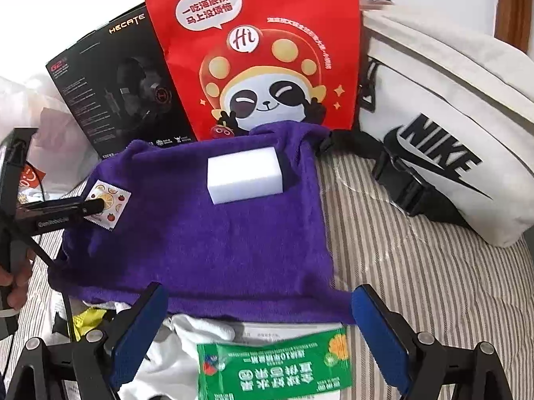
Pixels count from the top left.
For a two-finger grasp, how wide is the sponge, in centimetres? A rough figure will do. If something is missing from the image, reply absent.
8 centimetres.
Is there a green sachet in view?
Yes.
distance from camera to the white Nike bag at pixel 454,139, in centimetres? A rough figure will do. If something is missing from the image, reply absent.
17 centimetres.
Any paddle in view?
No.
